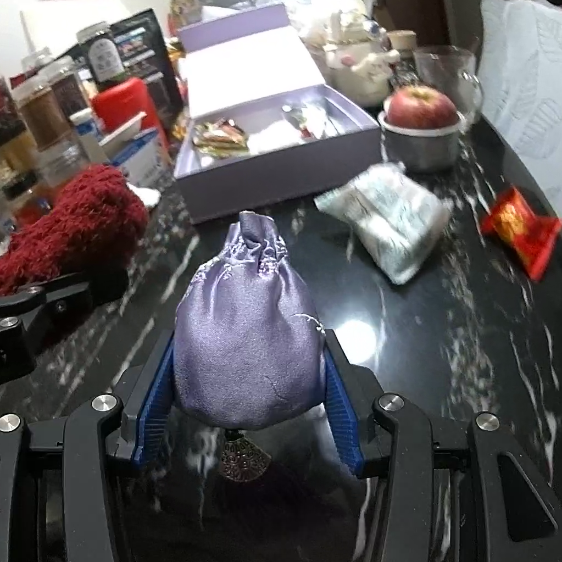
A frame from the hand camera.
[request] Suppose something hits the red snack packet at <528, 232> on the side next to the lilac satin drawstring pouch. Does the red snack packet at <528, 232> move left or right in the image? Format: JSON
[reply] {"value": "right"}
[request] If the image were rotated 180 degrees, which side of the red snack packet at <528, 232> would the lilac satin drawstring pouch be on, right or left? Format: JSON
[reply] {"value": "right"}
[request] Is it false that the lilac satin drawstring pouch is closer to the camera than the red snack packet at <528, 232>? Format: JSON
[reply] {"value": "no"}
